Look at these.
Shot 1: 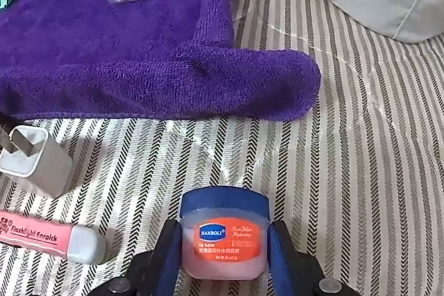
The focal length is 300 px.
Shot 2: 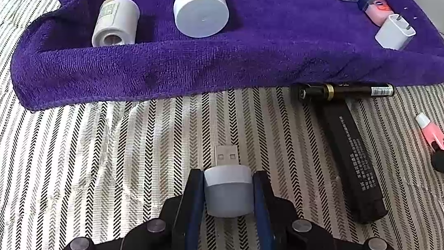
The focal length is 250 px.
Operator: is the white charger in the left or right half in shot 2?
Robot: right
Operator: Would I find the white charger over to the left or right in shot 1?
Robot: left
